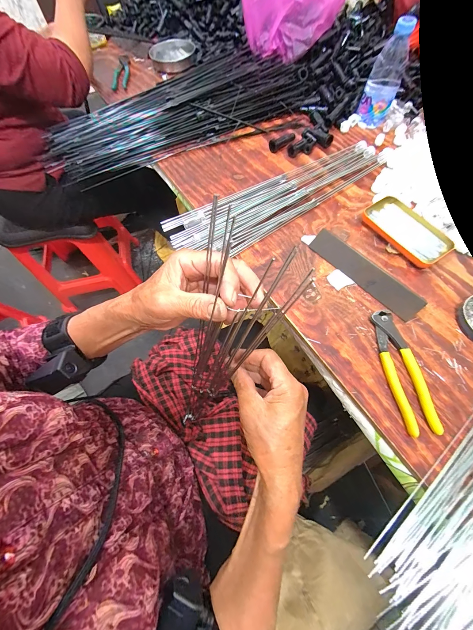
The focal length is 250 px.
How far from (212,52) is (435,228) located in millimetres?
787

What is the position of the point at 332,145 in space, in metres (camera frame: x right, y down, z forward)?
(0.209, -0.371, 0.558)

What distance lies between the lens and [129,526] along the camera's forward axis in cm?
22.2

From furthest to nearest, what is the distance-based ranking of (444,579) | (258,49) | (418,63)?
(258,49) > (418,63) > (444,579)

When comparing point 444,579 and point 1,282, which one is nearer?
point 444,579

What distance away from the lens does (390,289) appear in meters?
0.390

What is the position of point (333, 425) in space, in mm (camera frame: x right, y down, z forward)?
(354, 402, 930)

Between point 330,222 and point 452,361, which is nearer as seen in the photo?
point 452,361

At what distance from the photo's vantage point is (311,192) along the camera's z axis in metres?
0.494

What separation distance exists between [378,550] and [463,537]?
0.092 meters

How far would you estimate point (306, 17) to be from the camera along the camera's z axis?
0.600 m

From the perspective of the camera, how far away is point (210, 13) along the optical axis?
765mm

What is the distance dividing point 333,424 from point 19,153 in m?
1.238

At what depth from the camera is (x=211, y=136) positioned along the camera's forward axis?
0.578m

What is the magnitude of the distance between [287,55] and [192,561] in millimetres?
1042

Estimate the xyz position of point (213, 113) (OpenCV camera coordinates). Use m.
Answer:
(-0.051, -0.454, 0.573)

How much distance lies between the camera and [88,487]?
0.214 m

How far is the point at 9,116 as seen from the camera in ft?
1.944

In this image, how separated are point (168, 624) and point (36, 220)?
0.995m

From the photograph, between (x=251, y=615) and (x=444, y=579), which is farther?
(x=444, y=579)

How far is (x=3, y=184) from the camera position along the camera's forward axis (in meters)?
0.670

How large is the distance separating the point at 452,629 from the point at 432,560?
52 mm

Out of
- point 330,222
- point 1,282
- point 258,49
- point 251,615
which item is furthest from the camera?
point 1,282
